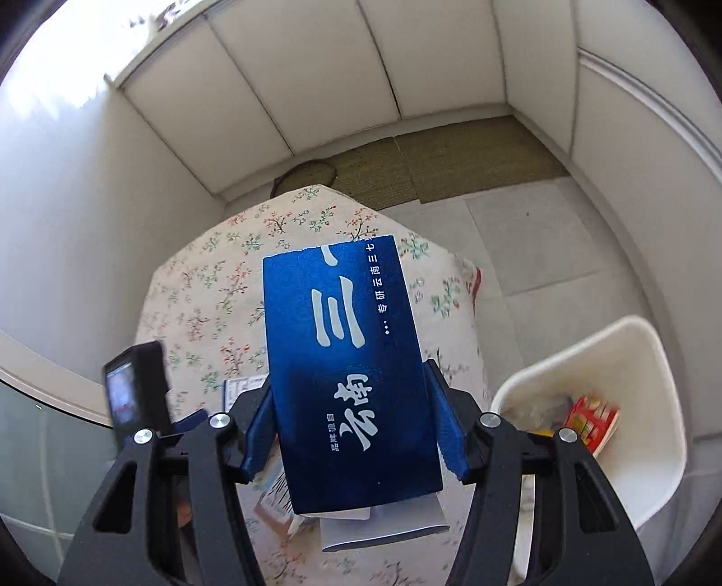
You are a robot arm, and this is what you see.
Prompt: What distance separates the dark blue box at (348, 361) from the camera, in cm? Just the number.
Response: 9.8

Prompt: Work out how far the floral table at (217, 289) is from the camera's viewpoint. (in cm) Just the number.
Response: 40.0

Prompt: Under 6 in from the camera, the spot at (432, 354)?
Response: No.

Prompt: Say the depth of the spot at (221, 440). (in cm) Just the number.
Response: 6.7

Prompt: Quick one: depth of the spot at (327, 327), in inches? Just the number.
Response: 4.0

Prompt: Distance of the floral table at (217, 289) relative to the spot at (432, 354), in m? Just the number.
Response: 0.332

